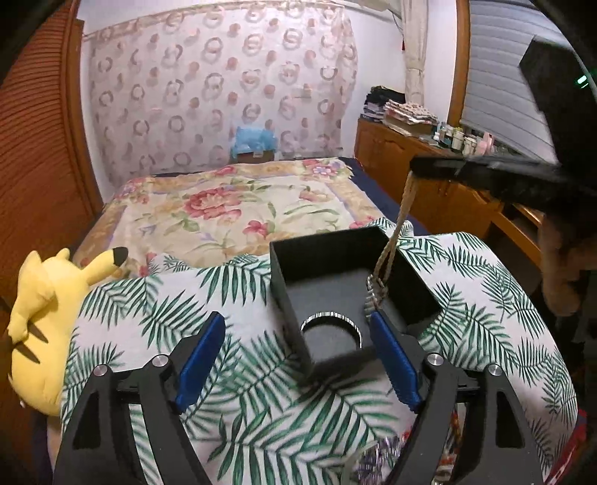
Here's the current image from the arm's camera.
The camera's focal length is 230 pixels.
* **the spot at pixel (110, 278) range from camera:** 53cm.
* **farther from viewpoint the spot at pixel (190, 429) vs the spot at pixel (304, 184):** The spot at pixel (304, 184).
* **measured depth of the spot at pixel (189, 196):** 100cm.
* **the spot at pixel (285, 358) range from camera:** 20cm.
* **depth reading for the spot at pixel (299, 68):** 143cm.
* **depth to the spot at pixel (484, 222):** 94cm.
